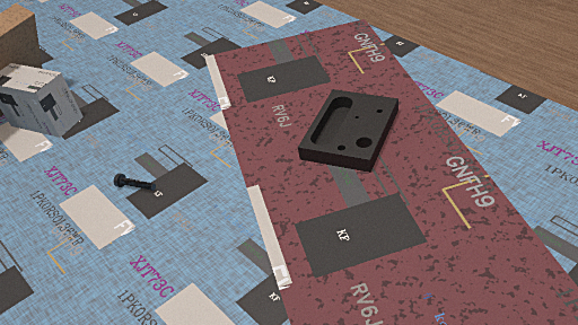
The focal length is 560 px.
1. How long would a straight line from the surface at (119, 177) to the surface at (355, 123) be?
10.4 inches
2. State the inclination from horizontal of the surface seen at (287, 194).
0 degrees
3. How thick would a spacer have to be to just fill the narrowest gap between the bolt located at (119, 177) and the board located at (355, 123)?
6.2 inches
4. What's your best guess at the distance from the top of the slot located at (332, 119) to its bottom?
0.6 inches
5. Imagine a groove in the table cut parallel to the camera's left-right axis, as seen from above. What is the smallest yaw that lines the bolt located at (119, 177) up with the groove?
22 degrees
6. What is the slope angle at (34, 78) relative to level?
0 degrees
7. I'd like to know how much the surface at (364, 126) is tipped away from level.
0 degrees
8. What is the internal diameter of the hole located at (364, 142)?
0.7 inches
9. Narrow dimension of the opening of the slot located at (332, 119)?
1.0 inches
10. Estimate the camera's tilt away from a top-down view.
49 degrees
